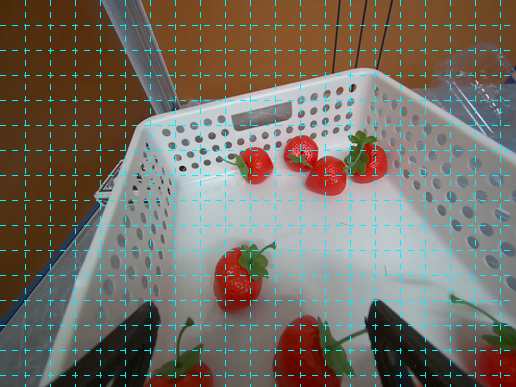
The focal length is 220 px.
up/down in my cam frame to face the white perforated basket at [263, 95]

Up.

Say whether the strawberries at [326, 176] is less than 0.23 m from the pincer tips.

Yes

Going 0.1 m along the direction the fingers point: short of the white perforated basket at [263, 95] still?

Yes

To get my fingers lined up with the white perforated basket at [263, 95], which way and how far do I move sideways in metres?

0.002 m to the left or so.

